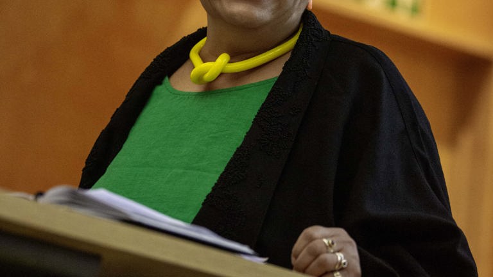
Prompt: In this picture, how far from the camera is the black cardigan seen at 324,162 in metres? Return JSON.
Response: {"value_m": 1.70}

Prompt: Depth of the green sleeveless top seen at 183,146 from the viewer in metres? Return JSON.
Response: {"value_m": 1.81}

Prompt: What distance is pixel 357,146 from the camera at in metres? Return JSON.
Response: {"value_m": 1.73}

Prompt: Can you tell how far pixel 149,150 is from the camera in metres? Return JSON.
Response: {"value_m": 1.86}

